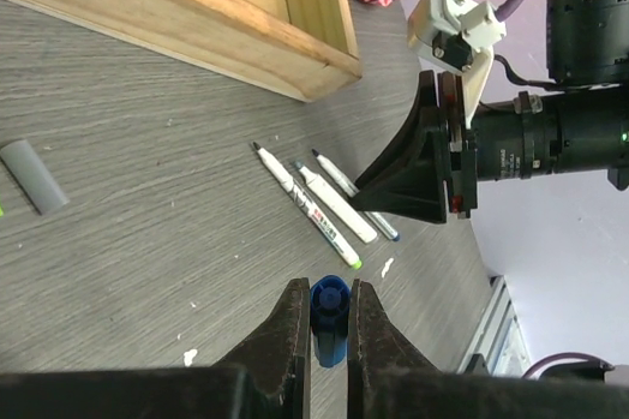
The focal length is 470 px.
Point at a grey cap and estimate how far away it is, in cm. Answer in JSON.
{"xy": [18, 155], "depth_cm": 18.6}
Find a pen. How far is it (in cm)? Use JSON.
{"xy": [297, 193], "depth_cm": 33.6}
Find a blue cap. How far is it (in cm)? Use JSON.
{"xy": [330, 295], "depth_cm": 12.8}
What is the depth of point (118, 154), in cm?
23.3
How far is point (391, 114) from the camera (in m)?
0.523
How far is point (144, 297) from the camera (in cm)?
22.8
